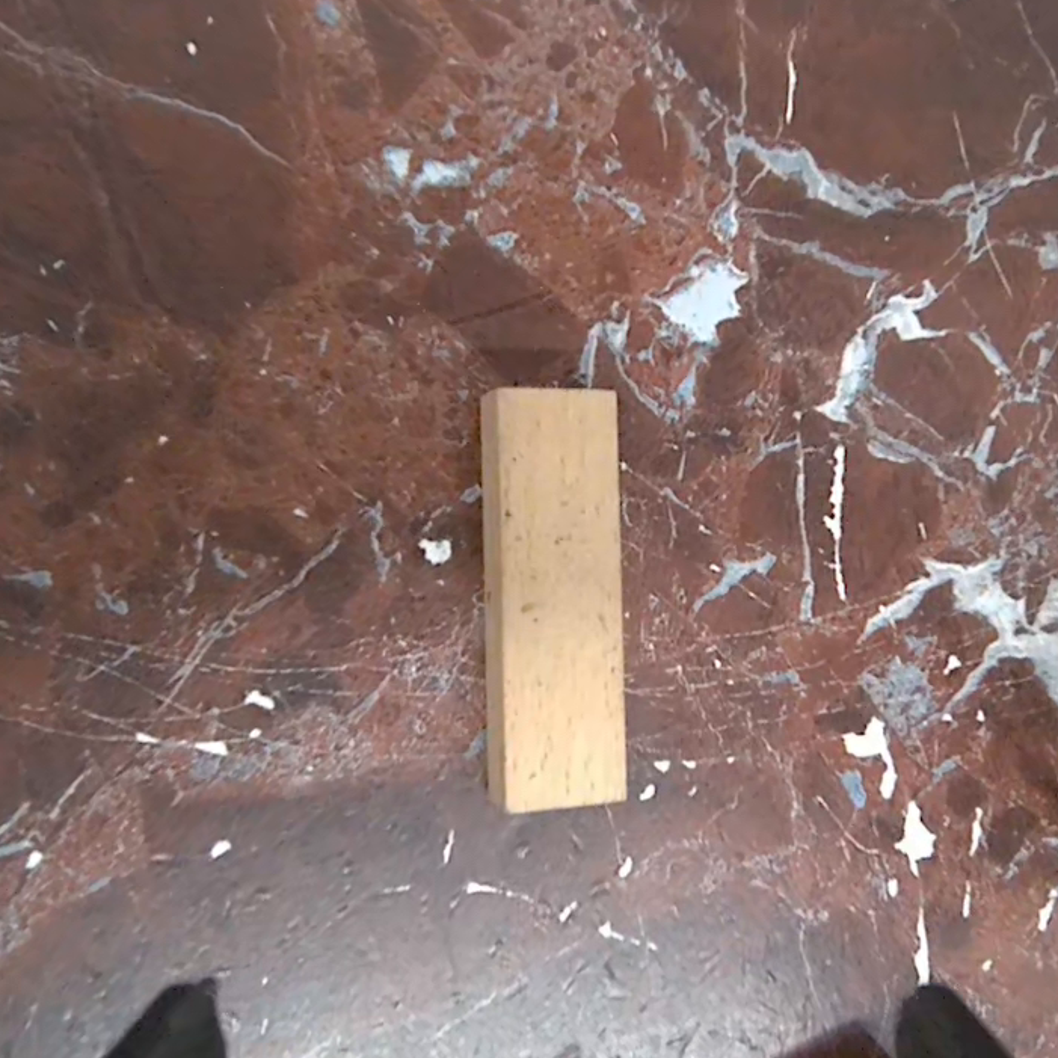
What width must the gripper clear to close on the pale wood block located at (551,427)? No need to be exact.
26 mm
